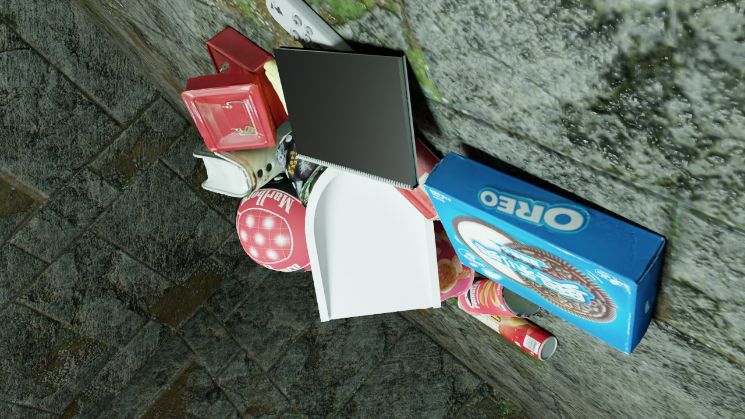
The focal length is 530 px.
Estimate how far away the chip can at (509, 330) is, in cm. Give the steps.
Edge pixels: (469, 312), (546, 360)
True size across the view ≈ 17.9 cm
Size in pixels = √((546 - 469)² + (360 - 312)²) = 91 px
Distance = focal length × true size / size in pixels = 530 × 17.9 / 91 = 104.3 cm
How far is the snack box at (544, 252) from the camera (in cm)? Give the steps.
Edge pixels: (425, 188), (658, 281)
True size across the view ≈ 27.9 cm
Size in pixels = √((658 - 425)² + (281 - 188)²) = 251 px
Distance = focal length × true size / size in pixels = 530 × 27.9 / 251 = 58.9 cm
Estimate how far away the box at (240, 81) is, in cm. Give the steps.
Edge pixels: (230, 26), (230, 150)
True size across the view ≈ 21.3 cm
Size in pixels = 150 - 26 = 124 px
Distance = focal length × true size / size in pixels = 530 × 21.3 / 124 = 91.0 cm
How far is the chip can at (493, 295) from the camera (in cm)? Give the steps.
Edge pixels: (457, 301), (539, 306)
True size across the view ≈ 13.6 cm
Size in pixels = √((539 - 457)² + (306 - 301)²) = 82 px
Distance = focal length × true size / size in pixels = 530 × 13.6 / 82 = 87.9 cm
